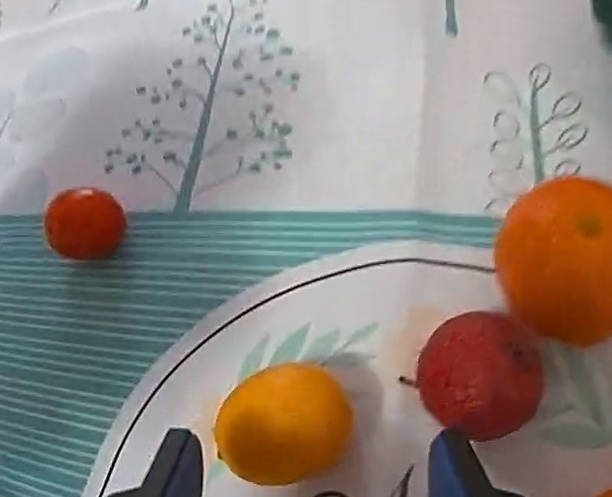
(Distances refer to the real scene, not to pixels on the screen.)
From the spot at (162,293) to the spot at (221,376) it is 4.0 cm.
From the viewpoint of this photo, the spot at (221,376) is 17.4 cm away.
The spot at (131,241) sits 20.9 cm from the camera.
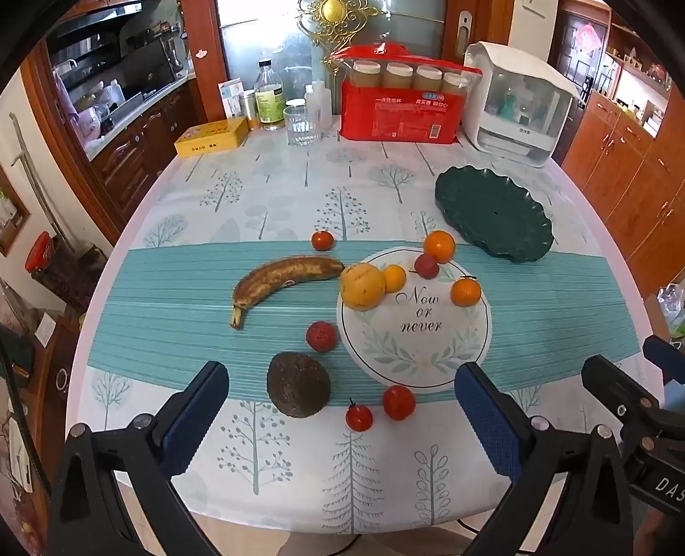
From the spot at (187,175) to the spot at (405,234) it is 50.0 cm.
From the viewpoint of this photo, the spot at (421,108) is 49.3 cm away.
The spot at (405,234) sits 40.3 cm from the camera.
